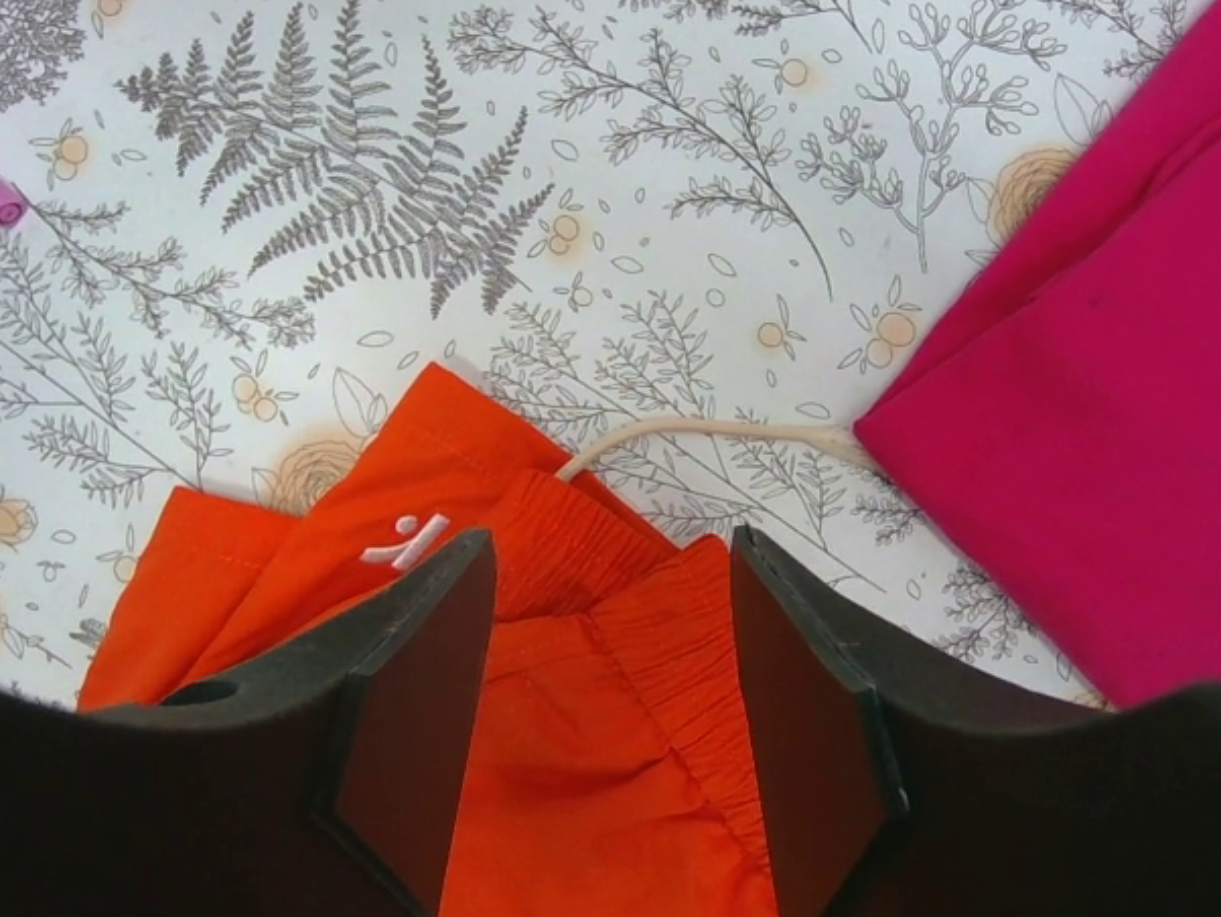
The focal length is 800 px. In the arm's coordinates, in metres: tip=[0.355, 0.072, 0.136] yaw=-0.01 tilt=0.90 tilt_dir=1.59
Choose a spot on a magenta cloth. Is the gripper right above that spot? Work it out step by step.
Magenta cloth: at (1073, 420)
Where the gripper would land: (624, 514)
Error right in the image ≈ 0.138 m
Error up in the image ≈ 0.030 m
Image right, in the arm's axes = (cos(yaw), sin(yaw)) = (cos(-0.01), sin(-0.01)) = (1.000, -0.010)
Image up, in the arm's axes = (-sin(yaw), cos(yaw)) = (0.010, 1.000)
Move = error right · image right + error up · image up = 0.138 · (1.000, -0.010) + 0.030 · (0.010, 1.000) = (0.138, 0.029) m
Target = tip + move = (0.355, 0.072) + (0.138, 0.029) = (0.493, 0.101) m
Distance to move = √(0.138² + 0.029²) = 0.141 m
Lined up (within 0.02 m)? 0.141 ≥ 0.02, so no
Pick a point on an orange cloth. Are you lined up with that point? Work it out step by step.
Orange cloth: at (609, 806)
Where the gripper would land: (624, 514)
Error right in the image ≈ -0.004 m
Error up in the image ≈ -0.085 m
Image right, in the arm's axes = (cos(yaw), sin(yaw)) = (cos(-0.01), sin(-0.01)) = (1.000, -0.010)
Image up, in the arm's axes = (-sin(yaw), cos(yaw)) = (0.010, 1.000)
Move = error right · image right + error up · image up = -0.004 · (1.000, -0.010) + (-0.085) · (0.010, 1.000) = (-0.005, -0.085) m
Target = tip + move = (0.355, 0.072) + (-0.005, -0.085) = (0.350, -0.013) m
Distance to move = √((-0.005)² + (-0.085)²) = 0.085 m
Lined up (within 0.02 m)? 0.085 ≥ 0.02, so no
